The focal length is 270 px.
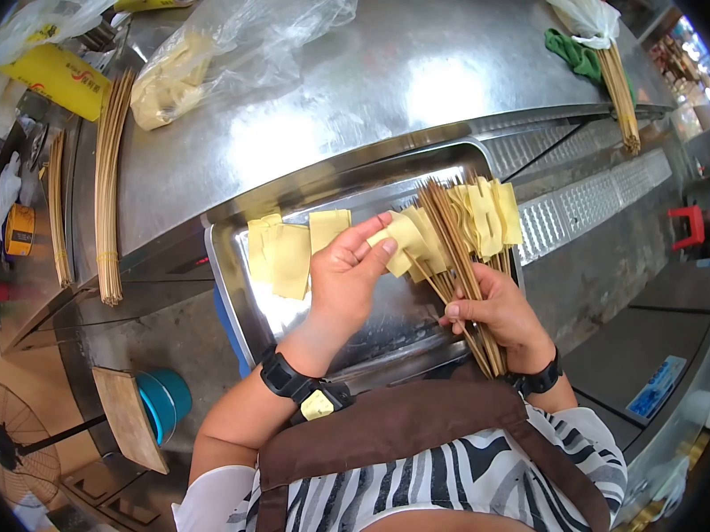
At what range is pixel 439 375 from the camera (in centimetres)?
30.9

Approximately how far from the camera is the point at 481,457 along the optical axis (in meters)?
0.162

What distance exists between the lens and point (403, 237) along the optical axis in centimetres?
26.4

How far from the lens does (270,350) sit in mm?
258

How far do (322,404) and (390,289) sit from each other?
185 mm

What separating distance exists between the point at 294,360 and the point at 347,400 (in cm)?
6.3

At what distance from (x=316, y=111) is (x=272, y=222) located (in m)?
0.158

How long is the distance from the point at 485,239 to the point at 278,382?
0.280 meters

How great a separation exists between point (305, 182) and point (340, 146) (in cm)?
11.5

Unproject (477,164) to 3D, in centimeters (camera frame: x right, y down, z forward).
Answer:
(17.0, -13.9, 33.1)

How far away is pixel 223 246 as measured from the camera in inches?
12.56

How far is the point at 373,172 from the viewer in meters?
0.366

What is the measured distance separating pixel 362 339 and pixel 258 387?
0.166m

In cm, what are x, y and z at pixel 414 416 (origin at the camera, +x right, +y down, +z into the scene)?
(5.2, 13.2, 21.0)

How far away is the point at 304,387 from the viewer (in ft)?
0.821

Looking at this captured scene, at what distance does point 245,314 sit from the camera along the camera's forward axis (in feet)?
1.081

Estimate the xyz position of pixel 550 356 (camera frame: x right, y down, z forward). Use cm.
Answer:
(23.5, 11.0, 25.4)

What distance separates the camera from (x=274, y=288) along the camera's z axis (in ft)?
1.125
